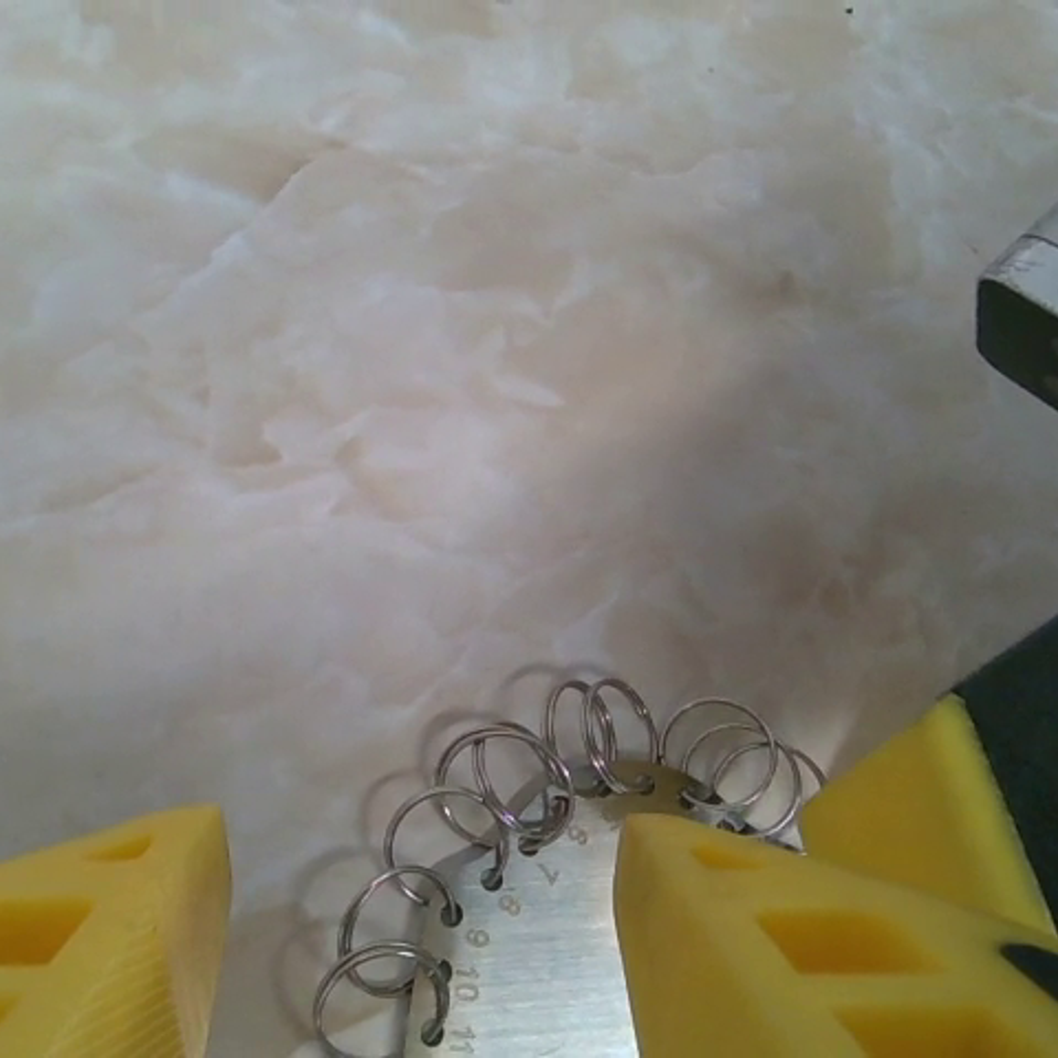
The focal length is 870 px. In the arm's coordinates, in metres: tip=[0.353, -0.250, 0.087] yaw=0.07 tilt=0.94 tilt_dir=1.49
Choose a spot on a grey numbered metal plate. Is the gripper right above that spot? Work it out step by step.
Grey numbered metal plate: pixel (532, 953)
Where the gripper would land: (345, 900)
Offset right in the image ~ 0.035 m
Offset up in the image ~ -0.010 m
Image right, in the arm's axes = (cos(yaw), sin(yaw)) = (cos(0.07), sin(0.07)) = (0.998, 0.070)
Image up, in the arm's axes = (-sin(yaw), cos(yaw)) = (-0.070, 0.998)
Move = offset right * image right + offset up * image up = 0.035 * (0.998, 0.070) + (-0.010) * (-0.070, 0.998) = (0.036, -0.008) m
Target = tip + move = (0.353, -0.250) + (0.036, -0.008) = (0.389, -0.258) m
Distance to move = sqrt(0.036**2 + (-0.008)**2) = 0.037 m
Lined up (within 0.02 m)? 0.037 >= 0.02, so no
